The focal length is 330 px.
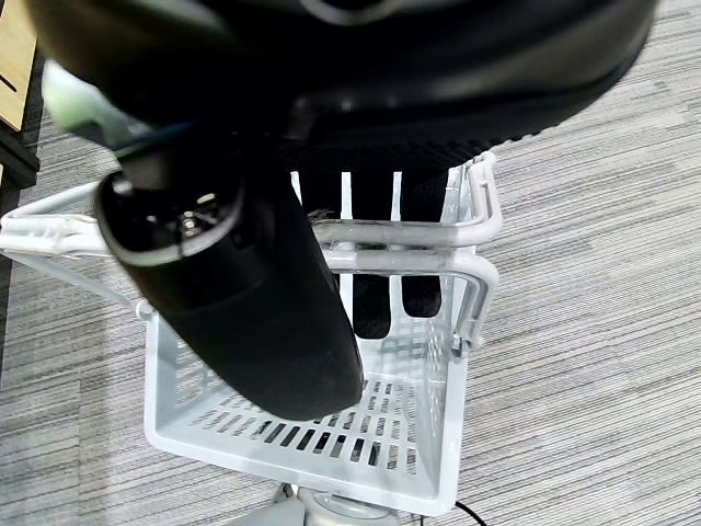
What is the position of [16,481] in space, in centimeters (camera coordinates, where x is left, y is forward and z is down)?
(61.9, 59.0, 38.7)

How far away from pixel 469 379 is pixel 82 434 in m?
0.734

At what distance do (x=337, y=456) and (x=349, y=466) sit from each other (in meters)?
0.015

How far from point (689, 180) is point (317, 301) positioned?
1030 millimetres

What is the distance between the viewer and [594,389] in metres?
0.574

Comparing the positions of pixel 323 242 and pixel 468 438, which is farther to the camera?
pixel 468 438

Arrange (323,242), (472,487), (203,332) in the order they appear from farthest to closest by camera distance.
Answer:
(472,487)
(323,242)
(203,332)

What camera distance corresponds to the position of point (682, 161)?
74.3cm

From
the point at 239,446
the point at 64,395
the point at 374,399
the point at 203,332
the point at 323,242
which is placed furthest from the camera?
the point at 64,395

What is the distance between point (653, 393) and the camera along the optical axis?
0.562 meters

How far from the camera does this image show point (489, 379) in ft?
1.955

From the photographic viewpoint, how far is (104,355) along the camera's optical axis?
2.218 ft

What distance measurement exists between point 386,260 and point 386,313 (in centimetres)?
2.9

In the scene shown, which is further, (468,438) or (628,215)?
(628,215)

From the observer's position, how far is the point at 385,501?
0.273 metres

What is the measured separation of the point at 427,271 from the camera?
11.8 centimetres

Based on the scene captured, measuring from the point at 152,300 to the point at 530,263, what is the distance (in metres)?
0.743

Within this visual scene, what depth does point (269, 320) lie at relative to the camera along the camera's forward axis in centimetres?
6.3

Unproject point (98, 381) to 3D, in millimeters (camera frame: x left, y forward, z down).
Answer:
(504, 655, 217)

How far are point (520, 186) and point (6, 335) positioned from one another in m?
1.194

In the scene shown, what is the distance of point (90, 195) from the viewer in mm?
243

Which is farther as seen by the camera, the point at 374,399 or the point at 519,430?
the point at 519,430

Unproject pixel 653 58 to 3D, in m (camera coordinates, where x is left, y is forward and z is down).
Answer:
(-0.835, 0.882, -0.591)
